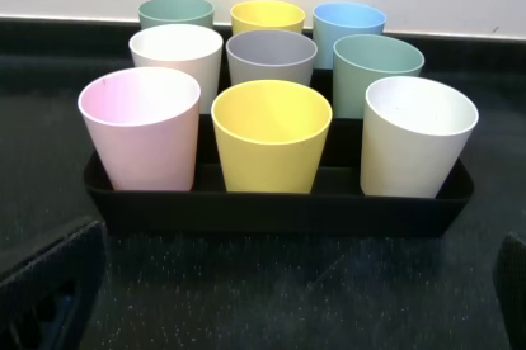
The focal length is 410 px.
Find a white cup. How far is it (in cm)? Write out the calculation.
Location: (421, 116)
Endpoints: (415, 197), (424, 79)
Size in the image = √((424 - 415)² + (197 - 79)²) = 118 px
Physical size ≈ 8.4 cm
Distance from the camera = focal length × physical size / size in the image = 410 × 8.4 / 118 = 29.2 cm
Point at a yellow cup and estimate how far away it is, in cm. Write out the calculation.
Location: (271, 114)
Endpoints: (271, 80), (271, 192)
Size in the image = 192 - 80 = 112 px
Physical size ≈ 7.7 cm
Distance from the camera = focal length × physical size / size in the image = 410 × 7.7 / 112 = 28.2 cm
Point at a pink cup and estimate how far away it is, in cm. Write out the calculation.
Location: (139, 103)
Endpoints: (139, 67), (139, 189)
Size in the image = 189 - 67 = 122 px
Physical size ≈ 8.2 cm
Distance from the camera = focal length × physical size / size in the image = 410 × 8.2 / 122 = 27.6 cm
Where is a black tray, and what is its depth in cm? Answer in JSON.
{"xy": [333, 211], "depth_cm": 26.5}
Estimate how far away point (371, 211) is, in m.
0.265
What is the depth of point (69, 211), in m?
0.295
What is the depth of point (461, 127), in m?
0.266
